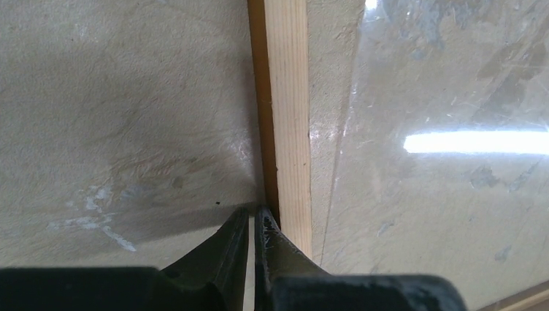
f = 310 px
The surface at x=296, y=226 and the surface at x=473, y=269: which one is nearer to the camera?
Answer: the surface at x=296, y=226
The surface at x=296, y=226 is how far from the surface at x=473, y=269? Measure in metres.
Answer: 0.184 m
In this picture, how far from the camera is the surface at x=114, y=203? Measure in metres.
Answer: 0.127 m
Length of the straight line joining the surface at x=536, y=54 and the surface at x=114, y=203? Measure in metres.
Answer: 0.226 m
